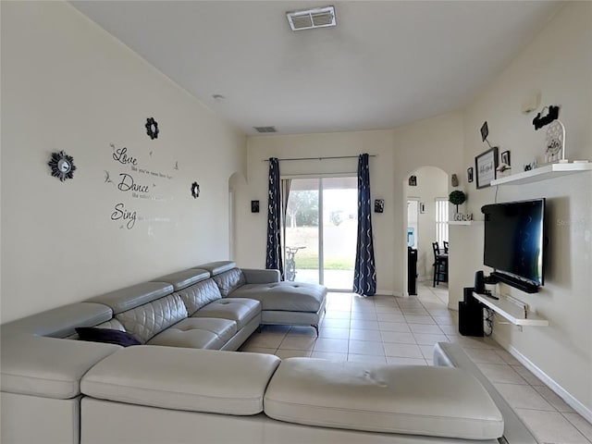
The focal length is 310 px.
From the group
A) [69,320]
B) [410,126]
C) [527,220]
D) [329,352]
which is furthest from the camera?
[410,126]

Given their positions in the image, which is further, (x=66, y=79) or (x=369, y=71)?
(x=369, y=71)

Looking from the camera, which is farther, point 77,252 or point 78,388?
point 77,252

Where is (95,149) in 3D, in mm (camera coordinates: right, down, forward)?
(-1644, -596, 2518)

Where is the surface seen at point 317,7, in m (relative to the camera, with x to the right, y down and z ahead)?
(0.16, -1.62, 2.32)

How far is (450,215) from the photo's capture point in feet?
15.7

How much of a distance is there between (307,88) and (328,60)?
2.29 feet

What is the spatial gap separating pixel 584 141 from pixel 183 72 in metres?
3.64

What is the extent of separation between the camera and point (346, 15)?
7.95 ft

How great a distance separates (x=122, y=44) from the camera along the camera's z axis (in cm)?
279

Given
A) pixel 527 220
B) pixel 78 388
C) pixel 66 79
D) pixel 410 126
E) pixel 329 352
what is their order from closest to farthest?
1. pixel 78 388
2. pixel 66 79
3. pixel 527 220
4. pixel 329 352
5. pixel 410 126

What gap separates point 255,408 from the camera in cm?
108

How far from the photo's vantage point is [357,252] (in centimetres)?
570

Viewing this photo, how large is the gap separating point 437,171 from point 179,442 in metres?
7.47

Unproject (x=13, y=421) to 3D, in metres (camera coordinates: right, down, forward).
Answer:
(-1.15, 0.81, 1.25)

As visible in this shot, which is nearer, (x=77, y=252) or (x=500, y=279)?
(x=77, y=252)

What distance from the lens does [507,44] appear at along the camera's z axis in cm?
285

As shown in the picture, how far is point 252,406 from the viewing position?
3.53 ft

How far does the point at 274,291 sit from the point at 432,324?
219cm

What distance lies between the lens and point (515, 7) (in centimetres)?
234

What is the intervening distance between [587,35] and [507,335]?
9.10 feet

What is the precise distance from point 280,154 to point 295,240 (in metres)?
1.75

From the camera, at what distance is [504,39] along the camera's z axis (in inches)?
108
